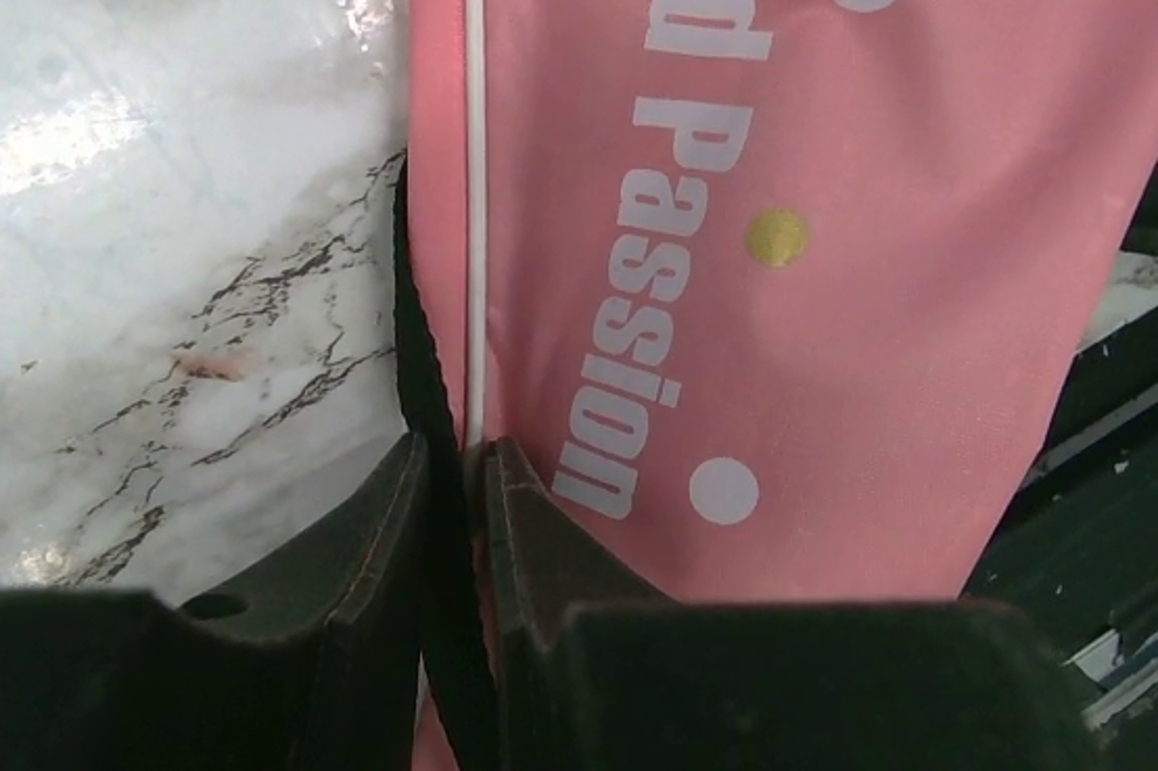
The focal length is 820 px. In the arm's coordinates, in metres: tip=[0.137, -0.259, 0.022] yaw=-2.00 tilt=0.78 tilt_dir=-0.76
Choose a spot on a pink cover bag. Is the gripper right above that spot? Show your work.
Pink cover bag: at (784, 122)
Where the gripper would land: (459, 455)
Gap right in the picture ≈ 0.045 m
Gap up in the picture ≈ 0.057 m
Picture right, in the arm's axes = (cos(yaw), sin(yaw)) = (cos(-2.00), sin(-2.00)) = (-0.416, -0.909)
Picture up, in the arm's axes = (-sin(yaw), cos(yaw)) = (0.909, -0.416)
Move = gap right * picture right + gap up * picture up = 0.045 * (-0.416, -0.909) + 0.057 * (0.909, -0.416) = (0.033, -0.065) m
Goal = tip + move = (0.137, -0.259) + (0.033, -0.065) = (0.170, -0.324) m
Distance to move = sqrt(0.033^2 + (-0.065)^2) = 0.073 m
Lined up (within 0.02 m)? 0.073 >= 0.02, so no
